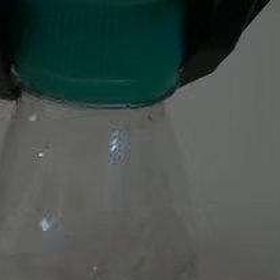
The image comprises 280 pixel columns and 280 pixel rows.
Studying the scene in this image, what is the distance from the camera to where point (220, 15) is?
8.4 centimetres

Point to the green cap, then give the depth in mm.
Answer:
(95, 33), 79 mm

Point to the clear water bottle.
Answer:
(79, 279)

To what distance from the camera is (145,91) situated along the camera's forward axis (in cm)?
8.7

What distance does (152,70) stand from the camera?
85 mm

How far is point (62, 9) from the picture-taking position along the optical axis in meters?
0.08

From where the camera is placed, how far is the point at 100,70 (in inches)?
3.22

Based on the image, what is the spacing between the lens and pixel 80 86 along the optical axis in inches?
3.32

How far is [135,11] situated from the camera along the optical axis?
80 millimetres

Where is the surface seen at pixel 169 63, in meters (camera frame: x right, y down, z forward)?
(0.004, -0.012, 0.086)

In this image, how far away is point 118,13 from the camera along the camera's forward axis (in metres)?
0.08
